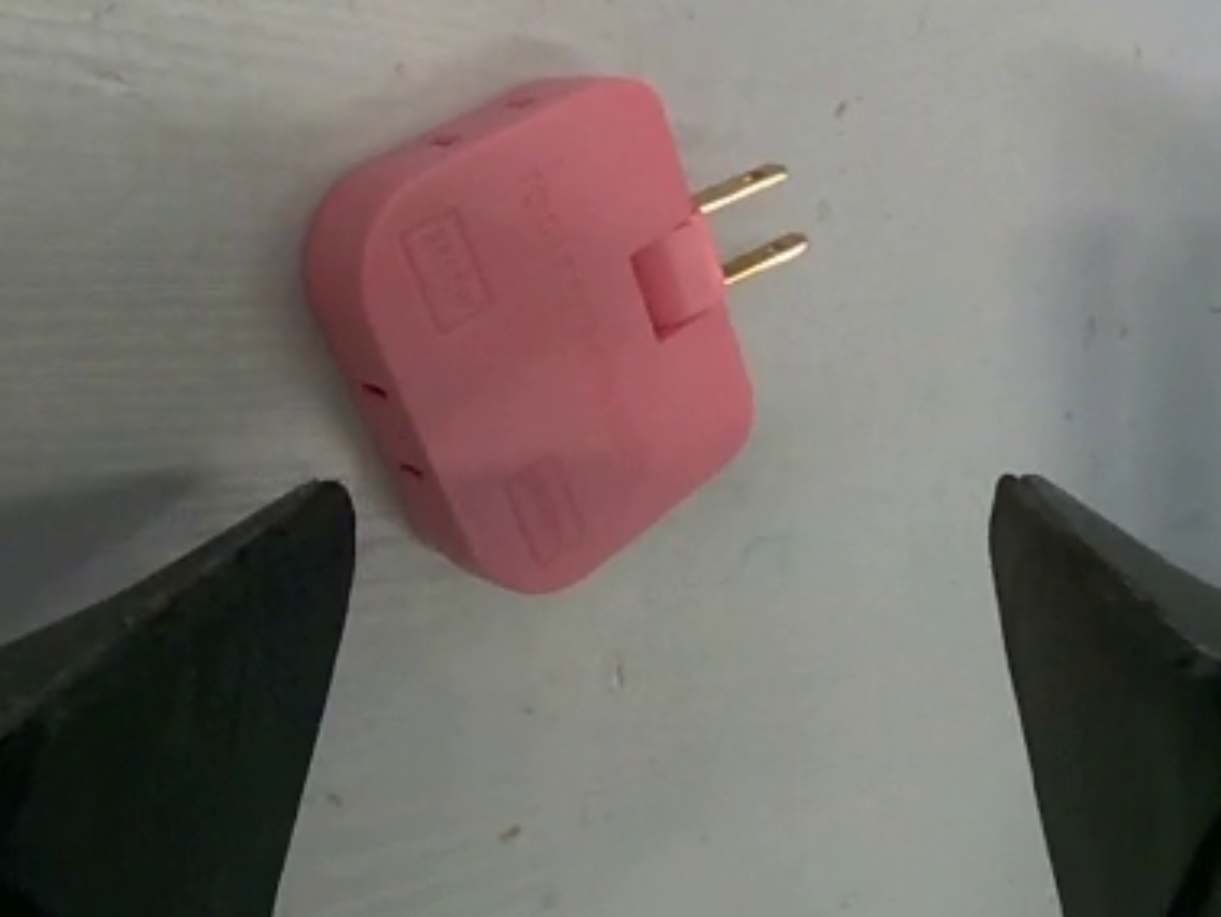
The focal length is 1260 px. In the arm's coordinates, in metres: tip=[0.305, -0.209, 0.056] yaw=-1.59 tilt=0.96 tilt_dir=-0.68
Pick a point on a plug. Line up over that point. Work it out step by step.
Plug: at (518, 279)
Spot straight below the gripper: (523, 441)
Gap right in the picture ≈ 0.000 m
Gap up in the picture ≈ 0.022 m
Picture right, in the arm's axes = (cos(yaw), sin(yaw)) = (cos(-1.59), sin(-1.59)) = (-0.019, -1.000)
Picture up, in the arm's axes = (-sin(yaw), cos(yaw)) = (1.000, -0.019)
Move = gap right × picture right + gap up × picture up = 0.000 × (-0.019, -1.000) + 0.022 × (1.000, -0.019) = (0.022, 0.000) m
Target = tip + move = (0.305, -0.209) + (0.022, 0.000) = (0.327, -0.209) m
Distance to move = √(0.022² + 0.000²) = 0.022 m
Lined up before moving (within 0.02 m)? 0.022 ≥ 0.02, so no
